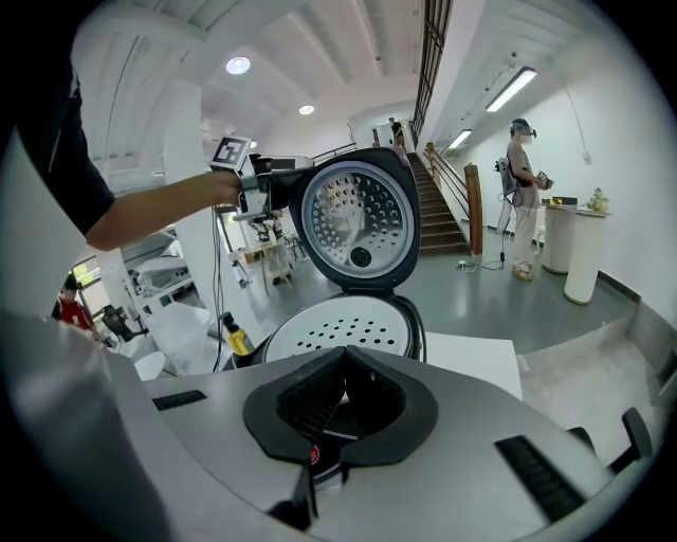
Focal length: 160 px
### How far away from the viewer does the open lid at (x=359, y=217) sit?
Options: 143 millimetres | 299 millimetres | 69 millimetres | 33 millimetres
299 millimetres

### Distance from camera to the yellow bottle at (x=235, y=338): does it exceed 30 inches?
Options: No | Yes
No

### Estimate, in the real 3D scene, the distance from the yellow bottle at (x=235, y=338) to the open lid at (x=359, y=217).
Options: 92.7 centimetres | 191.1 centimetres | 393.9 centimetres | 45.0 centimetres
45.0 centimetres

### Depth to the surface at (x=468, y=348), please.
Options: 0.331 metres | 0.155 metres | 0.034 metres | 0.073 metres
0.331 metres

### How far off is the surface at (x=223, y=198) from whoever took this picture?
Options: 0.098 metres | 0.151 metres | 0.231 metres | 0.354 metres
0.231 metres

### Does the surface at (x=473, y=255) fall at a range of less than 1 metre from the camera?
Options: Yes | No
No

